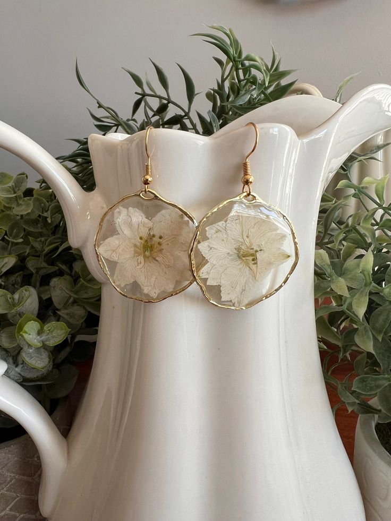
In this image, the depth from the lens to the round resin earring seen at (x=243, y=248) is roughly 18.3 cm.
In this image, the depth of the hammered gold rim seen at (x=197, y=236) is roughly 18.2 cm.
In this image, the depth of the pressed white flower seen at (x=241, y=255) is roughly 18.4 cm.
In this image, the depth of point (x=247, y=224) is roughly 18.1 cm.
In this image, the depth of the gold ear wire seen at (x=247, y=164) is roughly 18.0 cm.
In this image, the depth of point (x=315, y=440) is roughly 20.1 cm.
